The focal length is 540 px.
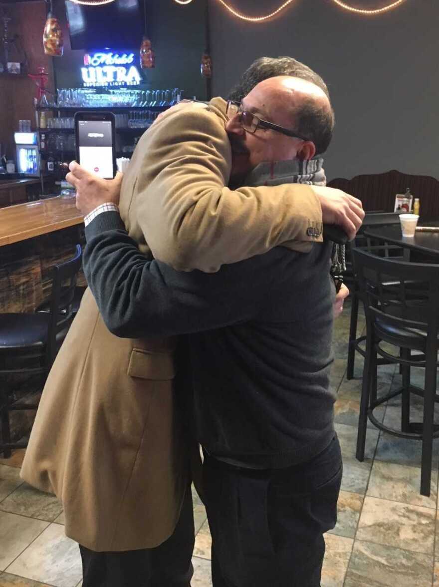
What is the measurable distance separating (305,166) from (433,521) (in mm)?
1873

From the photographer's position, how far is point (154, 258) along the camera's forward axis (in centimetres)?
101

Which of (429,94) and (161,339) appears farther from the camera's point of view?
(429,94)

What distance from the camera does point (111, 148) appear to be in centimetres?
332

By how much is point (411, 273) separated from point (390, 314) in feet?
1.34

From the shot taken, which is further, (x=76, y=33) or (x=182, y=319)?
(x=76, y=33)

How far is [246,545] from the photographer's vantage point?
43.9 inches

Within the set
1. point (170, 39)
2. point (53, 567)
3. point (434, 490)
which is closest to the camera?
point (53, 567)

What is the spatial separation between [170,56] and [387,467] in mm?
5357

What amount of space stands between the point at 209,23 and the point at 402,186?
2762mm

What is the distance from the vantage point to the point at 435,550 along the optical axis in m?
2.10

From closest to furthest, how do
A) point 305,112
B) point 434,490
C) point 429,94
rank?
point 305,112
point 434,490
point 429,94

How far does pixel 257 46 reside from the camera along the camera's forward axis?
19.1 ft

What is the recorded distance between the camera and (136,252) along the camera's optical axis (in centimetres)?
101

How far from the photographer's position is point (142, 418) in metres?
1.10

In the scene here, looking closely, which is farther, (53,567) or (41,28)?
(41,28)

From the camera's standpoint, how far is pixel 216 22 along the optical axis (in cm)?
593

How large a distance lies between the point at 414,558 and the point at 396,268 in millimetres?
1131

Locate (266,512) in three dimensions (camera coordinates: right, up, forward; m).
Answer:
(0.10, -0.44, 1.09)

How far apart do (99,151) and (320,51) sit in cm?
329

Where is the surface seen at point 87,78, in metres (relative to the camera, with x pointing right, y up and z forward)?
(-1.64, 2.67, 6.73)

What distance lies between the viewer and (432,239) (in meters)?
3.09

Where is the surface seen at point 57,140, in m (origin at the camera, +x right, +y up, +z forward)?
(-2.00, 1.89, 6.70)
